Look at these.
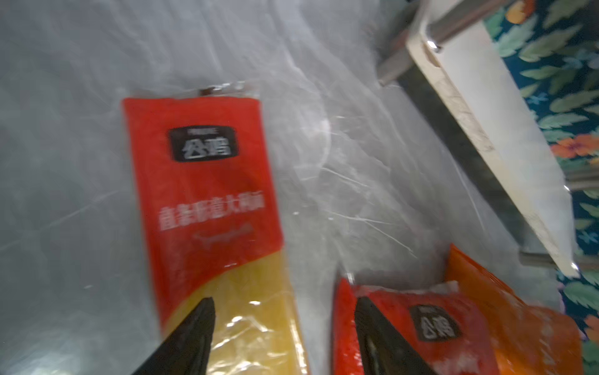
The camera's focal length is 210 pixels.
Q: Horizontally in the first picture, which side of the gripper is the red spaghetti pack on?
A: left
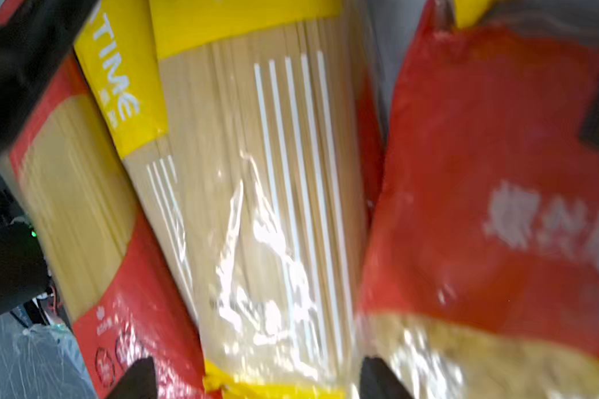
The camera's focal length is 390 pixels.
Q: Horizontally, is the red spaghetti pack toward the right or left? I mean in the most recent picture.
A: right
